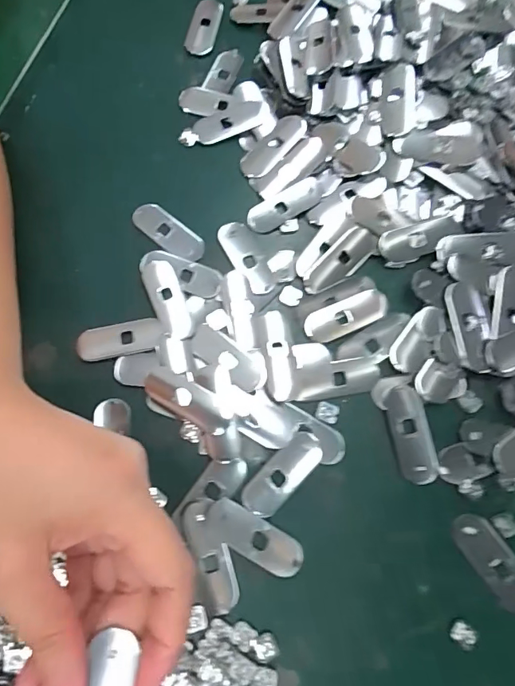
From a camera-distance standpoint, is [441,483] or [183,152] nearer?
[441,483]

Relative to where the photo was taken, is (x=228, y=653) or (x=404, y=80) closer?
(x=228, y=653)

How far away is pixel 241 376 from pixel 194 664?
5.33 inches

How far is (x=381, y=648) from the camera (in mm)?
240

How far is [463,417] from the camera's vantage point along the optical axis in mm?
267

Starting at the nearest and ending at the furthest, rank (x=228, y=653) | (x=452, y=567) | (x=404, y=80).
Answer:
1. (x=228, y=653)
2. (x=452, y=567)
3. (x=404, y=80)

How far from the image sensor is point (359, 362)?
0.267 m

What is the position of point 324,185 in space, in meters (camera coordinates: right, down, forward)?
(0.041, -0.101, 0.286)

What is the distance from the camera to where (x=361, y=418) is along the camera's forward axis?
26.2cm

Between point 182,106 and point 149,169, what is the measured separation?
0.172 ft

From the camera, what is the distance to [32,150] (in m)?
0.275

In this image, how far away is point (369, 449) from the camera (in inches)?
10.24

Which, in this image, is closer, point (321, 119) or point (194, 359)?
point (194, 359)

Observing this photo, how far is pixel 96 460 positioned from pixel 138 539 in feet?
0.097

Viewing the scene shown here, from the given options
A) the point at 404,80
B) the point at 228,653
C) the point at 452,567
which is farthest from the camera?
the point at 404,80

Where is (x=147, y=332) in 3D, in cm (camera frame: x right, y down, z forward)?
(-6.4, -0.7, 25.5)

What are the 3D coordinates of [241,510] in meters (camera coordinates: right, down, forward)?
(-0.010, 0.084, 0.242)

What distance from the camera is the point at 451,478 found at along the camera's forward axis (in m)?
0.260

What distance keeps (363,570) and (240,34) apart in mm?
345

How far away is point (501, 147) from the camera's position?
0.291 metres

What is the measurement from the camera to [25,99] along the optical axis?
27.8cm

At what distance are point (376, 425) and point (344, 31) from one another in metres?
0.254

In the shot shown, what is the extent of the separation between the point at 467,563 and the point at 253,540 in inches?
4.19
